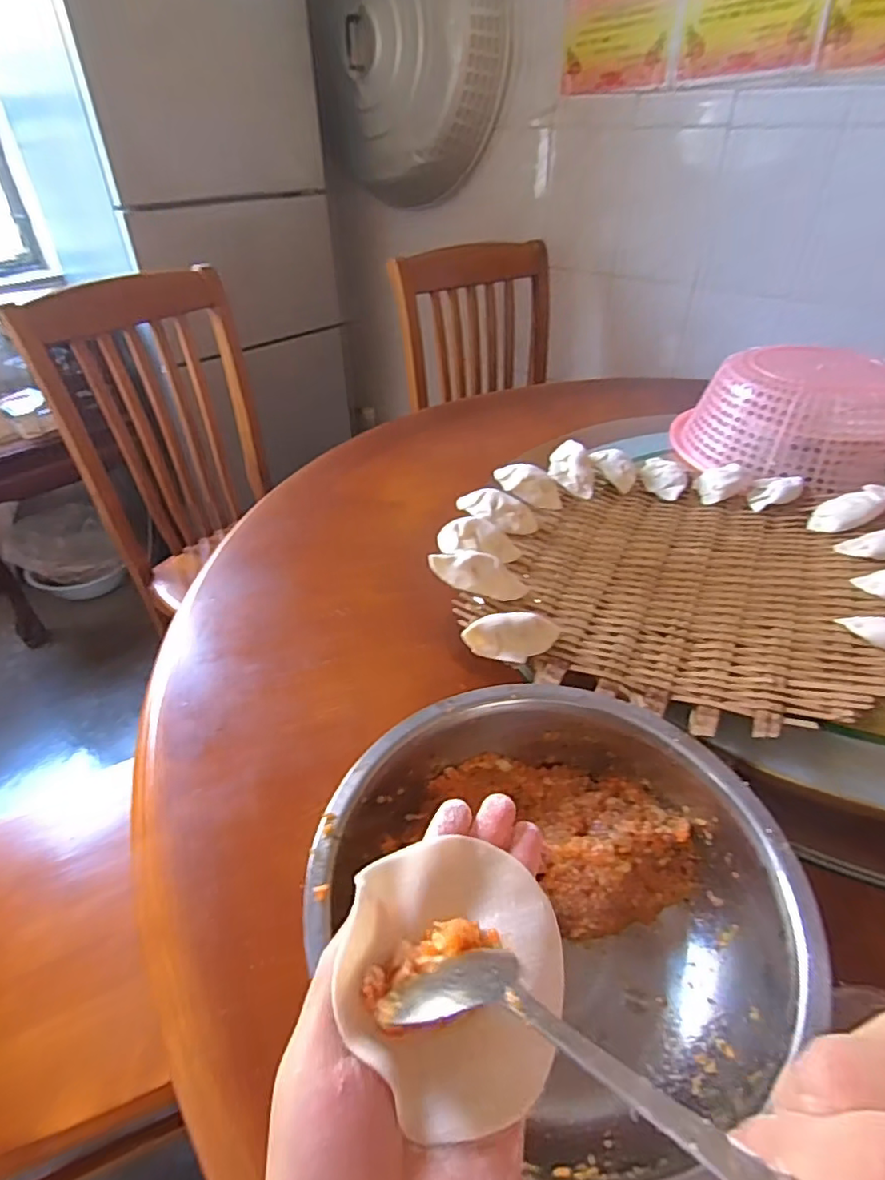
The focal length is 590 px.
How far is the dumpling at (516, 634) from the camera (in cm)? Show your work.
Edge pixels: (460, 638), (558, 638)
True span: about 7.2 cm
Span in the image = 558 - 460 = 98 px
Distance from the camera = focal length * true span / span in the image = 590 * 7.2 / 98 = 43.3 cm
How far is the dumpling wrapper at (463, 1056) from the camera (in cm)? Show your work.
Edge pixels: (443, 836), (443, 1146)
True span: about 10.5 cm
Span in the image = 1146 - 836 = 310 px
Distance from the camera = focal length * true span / span in the image = 590 * 10.5 / 310 = 20.0 cm
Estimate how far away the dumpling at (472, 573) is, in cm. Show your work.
Edge pixels: (428, 562), (528, 587)
True span: about 8.5 cm
Span in the image = sqrt((528 - 428)^2 + (587 - 562)^2) = 103 px
Distance from the camera = focal length * true span / span in the image = 590 * 8.5 / 103 = 48.7 cm
